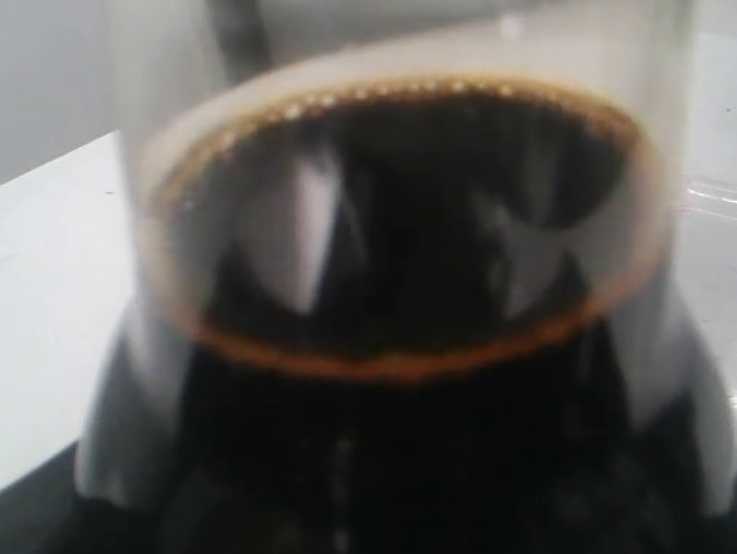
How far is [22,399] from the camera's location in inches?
12.10

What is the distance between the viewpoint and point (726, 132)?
1.496ft

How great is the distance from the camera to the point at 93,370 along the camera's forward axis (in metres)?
0.32

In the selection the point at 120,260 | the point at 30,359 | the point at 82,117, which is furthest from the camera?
the point at 82,117

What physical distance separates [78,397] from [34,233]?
140mm

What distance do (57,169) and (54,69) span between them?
2.70 inches

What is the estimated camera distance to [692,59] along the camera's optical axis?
557mm

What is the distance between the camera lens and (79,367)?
0.32 m

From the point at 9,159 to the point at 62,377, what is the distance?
215 millimetres

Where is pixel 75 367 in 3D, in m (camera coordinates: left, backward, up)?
(0.126, -0.321, -0.038)

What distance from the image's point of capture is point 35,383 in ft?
1.03

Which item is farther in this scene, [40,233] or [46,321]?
[40,233]

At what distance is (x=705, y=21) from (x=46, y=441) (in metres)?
0.61

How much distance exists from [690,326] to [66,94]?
16.24 inches

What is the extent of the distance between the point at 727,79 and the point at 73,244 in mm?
463

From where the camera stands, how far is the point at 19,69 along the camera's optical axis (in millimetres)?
459

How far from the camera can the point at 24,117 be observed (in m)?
0.47

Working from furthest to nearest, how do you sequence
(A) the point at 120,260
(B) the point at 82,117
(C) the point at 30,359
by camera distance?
(B) the point at 82,117, (A) the point at 120,260, (C) the point at 30,359

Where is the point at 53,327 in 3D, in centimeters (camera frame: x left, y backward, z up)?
(14.5, -34.3, -2.3)

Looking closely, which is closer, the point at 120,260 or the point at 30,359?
the point at 30,359

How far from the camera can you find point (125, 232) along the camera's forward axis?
40.6cm

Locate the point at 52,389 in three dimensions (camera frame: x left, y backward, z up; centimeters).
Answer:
(13.1, -31.2, -4.6)
